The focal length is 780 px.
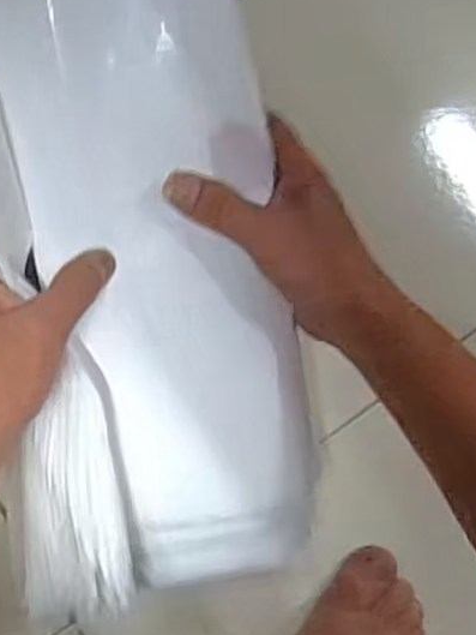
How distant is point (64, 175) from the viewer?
0.40 meters

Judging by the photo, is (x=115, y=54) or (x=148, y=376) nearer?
(x=115, y=54)

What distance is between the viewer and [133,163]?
0.40 meters

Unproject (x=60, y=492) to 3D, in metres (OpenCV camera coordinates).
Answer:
(-0.095, 0.093, 0.421)

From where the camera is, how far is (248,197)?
1.334 ft

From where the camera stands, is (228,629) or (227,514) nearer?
(227,514)

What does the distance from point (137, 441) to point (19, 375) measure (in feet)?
0.33

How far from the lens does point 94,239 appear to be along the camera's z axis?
40.7 centimetres

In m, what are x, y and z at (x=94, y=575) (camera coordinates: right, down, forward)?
(-0.079, 0.139, 0.434)

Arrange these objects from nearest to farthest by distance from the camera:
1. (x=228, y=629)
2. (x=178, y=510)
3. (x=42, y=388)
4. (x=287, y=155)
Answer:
(x=42, y=388) → (x=287, y=155) → (x=178, y=510) → (x=228, y=629)

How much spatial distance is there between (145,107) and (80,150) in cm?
4.0

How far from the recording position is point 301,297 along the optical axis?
40.2 cm

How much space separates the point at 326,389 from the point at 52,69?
29.3 cm

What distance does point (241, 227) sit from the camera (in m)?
0.40

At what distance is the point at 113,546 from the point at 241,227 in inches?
7.32

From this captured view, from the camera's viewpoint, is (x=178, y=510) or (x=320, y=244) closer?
(x=320, y=244)

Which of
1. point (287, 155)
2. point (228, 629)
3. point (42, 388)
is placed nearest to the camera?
point (42, 388)

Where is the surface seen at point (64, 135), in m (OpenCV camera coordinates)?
(-0.089, -0.094, 0.391)

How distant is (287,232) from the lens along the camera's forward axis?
40.7 cm

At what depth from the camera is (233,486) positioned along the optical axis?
457 millimetres

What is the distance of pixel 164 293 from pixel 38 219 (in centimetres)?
7.7

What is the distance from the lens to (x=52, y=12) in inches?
14.65

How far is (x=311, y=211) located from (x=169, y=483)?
6.82 inches
